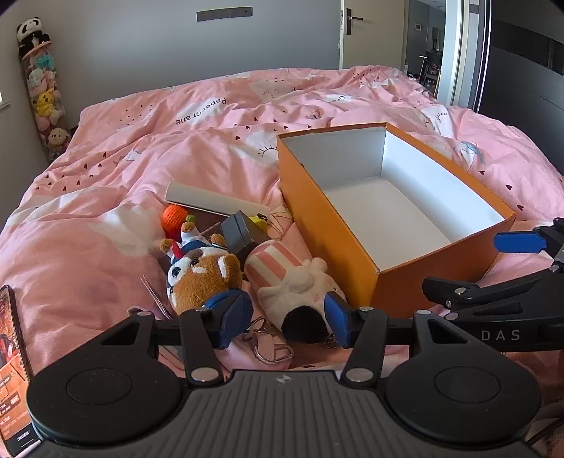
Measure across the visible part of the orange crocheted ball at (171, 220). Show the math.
Real size: about 3.8 cm
Opposite edges: (166, 231), (179, 205)
Apparent size = sqrt((179 - 166)^2 + (231 - 205)^2) = 29 px
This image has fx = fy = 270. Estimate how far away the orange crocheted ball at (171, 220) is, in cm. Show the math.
Distance from the camera = focal length * real size / apparent size = 270 * 3.8 / 29 = 35.4 cm
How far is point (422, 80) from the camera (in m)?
3.30
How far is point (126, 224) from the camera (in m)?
0.28
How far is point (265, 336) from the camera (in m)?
0.22
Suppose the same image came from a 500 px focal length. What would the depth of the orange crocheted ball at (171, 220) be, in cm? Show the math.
Distance from the camera = focal length * real size / apparent size = 500 * 3.8 / 29 = 65.5 cm
